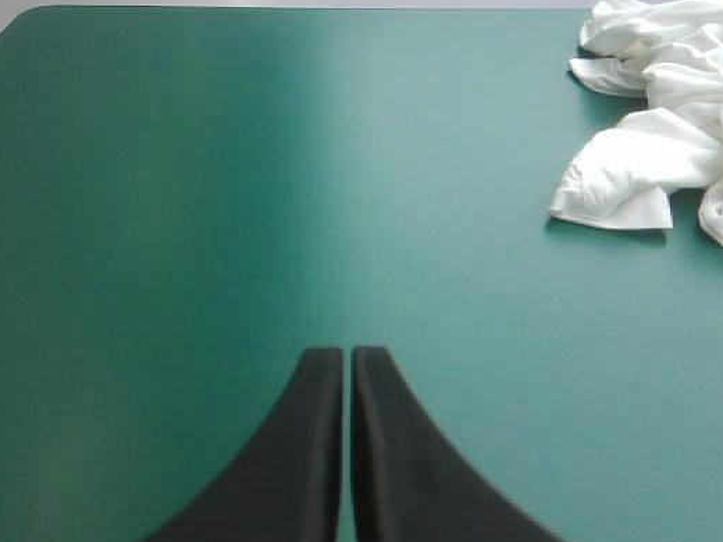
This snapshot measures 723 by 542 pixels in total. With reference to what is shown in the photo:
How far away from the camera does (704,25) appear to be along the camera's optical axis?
0.54 meters

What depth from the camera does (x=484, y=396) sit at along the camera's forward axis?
334 millimetres

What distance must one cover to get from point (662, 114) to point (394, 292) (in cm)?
25.1

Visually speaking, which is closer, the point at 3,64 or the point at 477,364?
the point at 477,364

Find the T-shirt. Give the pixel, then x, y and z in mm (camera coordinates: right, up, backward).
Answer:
[698, 139], at (227, 89, -468)

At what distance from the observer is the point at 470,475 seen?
0.08 meters

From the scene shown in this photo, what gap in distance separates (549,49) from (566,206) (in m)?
0.25

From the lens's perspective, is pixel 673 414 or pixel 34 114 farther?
pixel 34 114

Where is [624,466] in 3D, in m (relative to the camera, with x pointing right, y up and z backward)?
(0.114, -0.084, -0.311)

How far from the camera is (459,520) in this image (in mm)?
71

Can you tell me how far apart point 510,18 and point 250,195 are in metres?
0.38

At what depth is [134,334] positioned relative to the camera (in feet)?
1.17

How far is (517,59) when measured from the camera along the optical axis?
0.61 m

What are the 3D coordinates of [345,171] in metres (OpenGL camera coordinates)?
(-0.011, 0.069, -0.469)

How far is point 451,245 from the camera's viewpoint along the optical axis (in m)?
0.41

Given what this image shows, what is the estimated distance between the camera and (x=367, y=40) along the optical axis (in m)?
0.63

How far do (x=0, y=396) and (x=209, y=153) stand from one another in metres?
0.22

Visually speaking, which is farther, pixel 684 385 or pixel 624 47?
pixel 624 47
